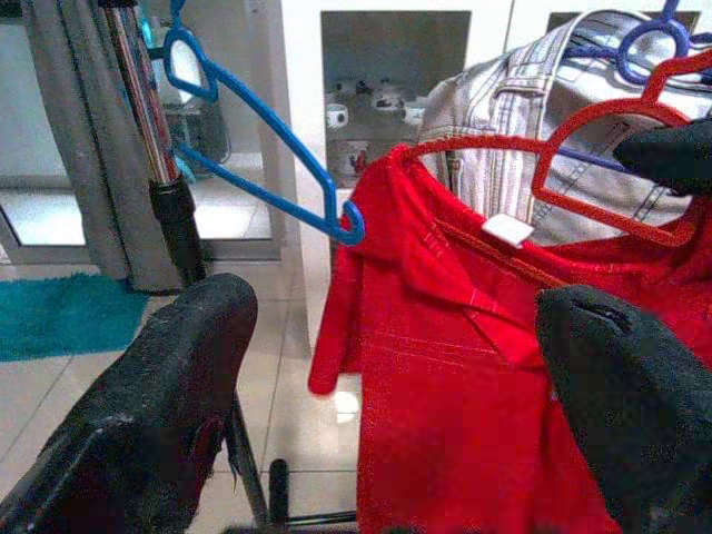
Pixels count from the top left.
Q: Give the pixel coordinates of the white label. (Use "absent" if it's out of view.)
A: x=511, y=230
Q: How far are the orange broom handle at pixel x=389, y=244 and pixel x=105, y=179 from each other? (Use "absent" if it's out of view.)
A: absent
